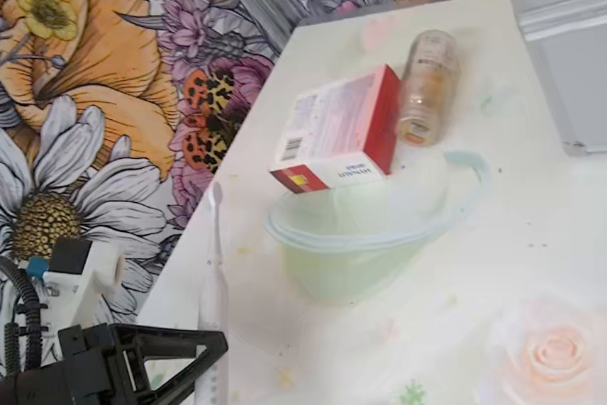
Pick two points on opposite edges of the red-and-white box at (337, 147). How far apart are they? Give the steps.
Actual span: about 10.9 cm
Endpoints: (328, 85), (344, 185)
Span in the image = sqrt((344 - 328)^2 + (185 - 85)^2) = 101 px
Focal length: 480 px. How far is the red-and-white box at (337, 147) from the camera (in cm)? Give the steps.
Distance = focal length * actual span / span in the image = 480 * 10.9 / 101 = 51.8 cm
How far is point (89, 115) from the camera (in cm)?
62.6
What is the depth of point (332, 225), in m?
0.501
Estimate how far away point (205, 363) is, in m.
0.356
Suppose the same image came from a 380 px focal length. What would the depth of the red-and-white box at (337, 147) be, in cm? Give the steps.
Distance = focal length * actual span / span in the image = 380 * 10.9 / 101 = 41.0 cm
